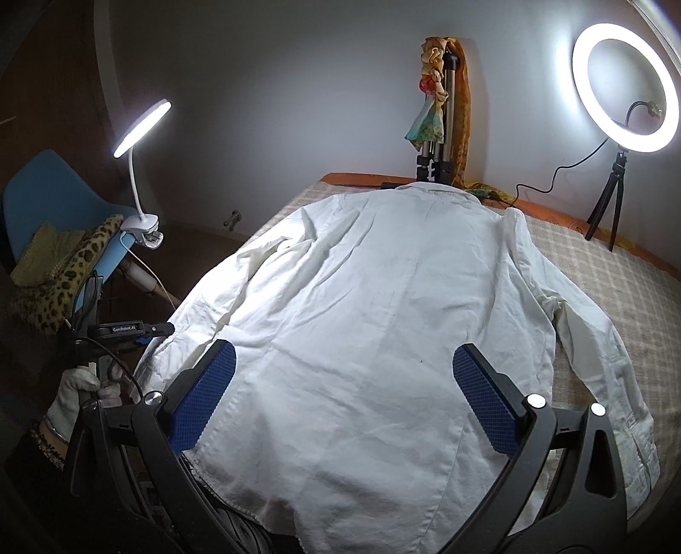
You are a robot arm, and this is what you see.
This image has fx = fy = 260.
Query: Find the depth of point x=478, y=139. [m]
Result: It's 0.453 m away.
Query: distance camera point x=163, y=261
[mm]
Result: Approximately 1063 mm.
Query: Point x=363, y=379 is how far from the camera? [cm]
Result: Its depth is about 25.2 cm.
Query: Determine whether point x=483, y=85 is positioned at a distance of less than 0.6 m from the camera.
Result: yes
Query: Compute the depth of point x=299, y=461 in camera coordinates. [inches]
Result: 7.3 in.
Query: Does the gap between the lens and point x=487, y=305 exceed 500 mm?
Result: no
